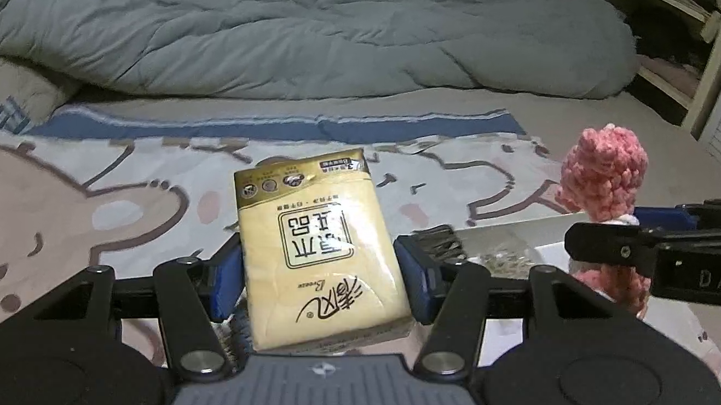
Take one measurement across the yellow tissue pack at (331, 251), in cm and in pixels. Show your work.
Physical span ≈ 4.6 cm
Endpoints: (245, 265), (390, 242)
Span in pixels = √((390 − 245)² + (265 − 242)²) = 147 px
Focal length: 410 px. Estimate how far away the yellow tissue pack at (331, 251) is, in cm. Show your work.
Distance = focal length × physical span / span in pixels = 410 × 4.6 / 147 = 12.8 cm
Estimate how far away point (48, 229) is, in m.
0.40
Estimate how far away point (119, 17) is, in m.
0.64
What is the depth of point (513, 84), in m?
0.91
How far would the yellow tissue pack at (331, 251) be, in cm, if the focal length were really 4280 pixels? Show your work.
Distance = focal length × physical span / span in pixels = 4280 × 4.6 / 147 = 133.9 cm
